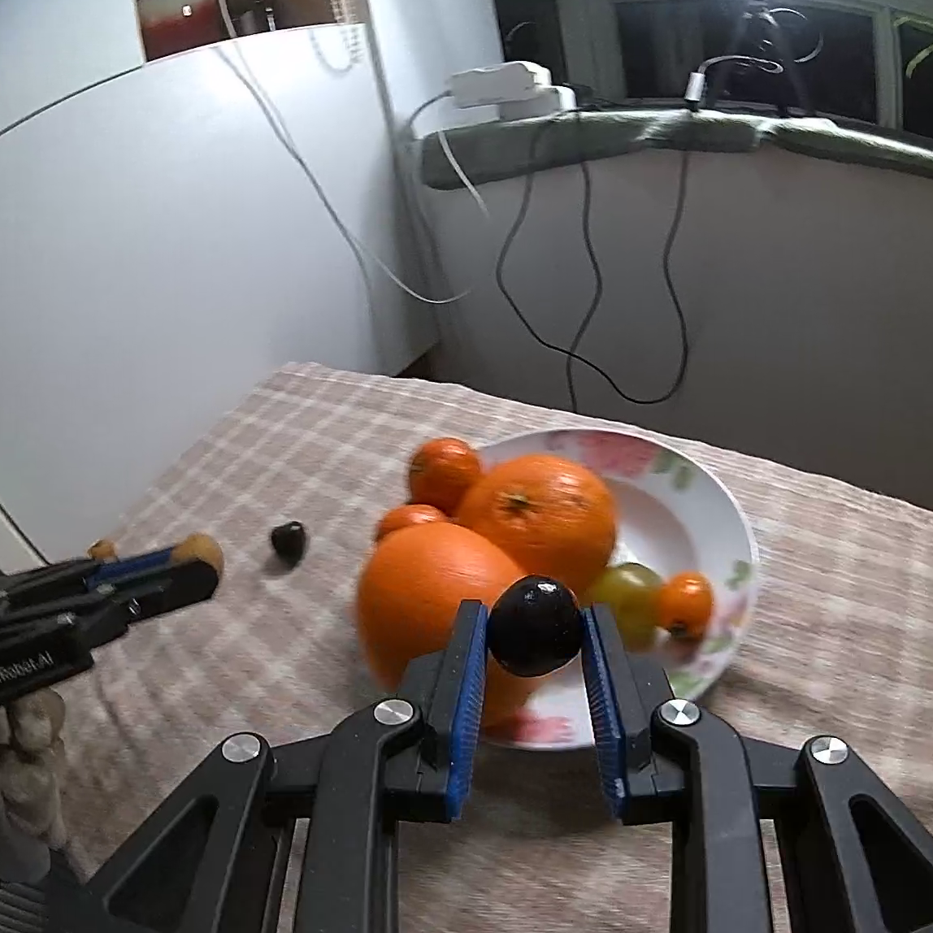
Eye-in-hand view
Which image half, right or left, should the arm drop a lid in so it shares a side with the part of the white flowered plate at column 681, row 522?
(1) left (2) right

(2) right

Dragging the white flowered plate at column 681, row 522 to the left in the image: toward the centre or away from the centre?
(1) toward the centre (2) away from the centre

(1) toward the centre

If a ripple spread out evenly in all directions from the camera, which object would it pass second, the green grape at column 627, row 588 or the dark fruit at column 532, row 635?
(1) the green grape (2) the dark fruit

(1) the green grape

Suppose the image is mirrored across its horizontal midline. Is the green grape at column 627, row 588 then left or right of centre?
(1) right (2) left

(1) right

